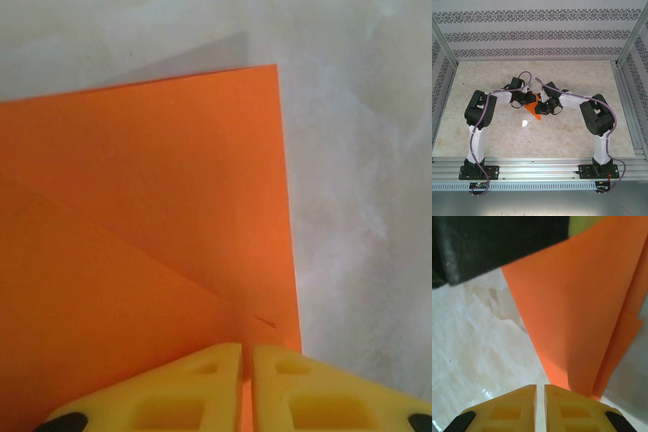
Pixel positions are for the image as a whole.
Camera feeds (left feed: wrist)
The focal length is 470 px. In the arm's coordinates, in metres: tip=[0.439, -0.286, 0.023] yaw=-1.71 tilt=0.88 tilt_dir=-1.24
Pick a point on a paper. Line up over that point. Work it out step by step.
Paper: at (109, 227)
Where the gripper would land: (226, 356)
Gap right in the image ≈ -0.030 m
Gap up in the image ≈ 0.031 m
Image right, in the arm's axes = (cos(yaw), sin(yaw)) = (cos(-1.71), sin(-1.71)) = (-0.139, -0.990)
Image up, in the arm's axes = (-sin(yaw), cos(yaw)) = (0.990, -0.139)
Move = gap right × image right + gap up × image up = -0.030 × (-0.139, -0.990) + 0.031 × (0.990, -0.139) = (0.035, 0.025) m
Goal = tip + move = (0.439, -0.286) + (0.035, 0.025) = (0.474, -0.261) m
Distance to move = √(0.035² + 0.025²) = 0.043 m
Lined up before the move (within 0.02 m)? 0.043 ≥ 0.02, so no
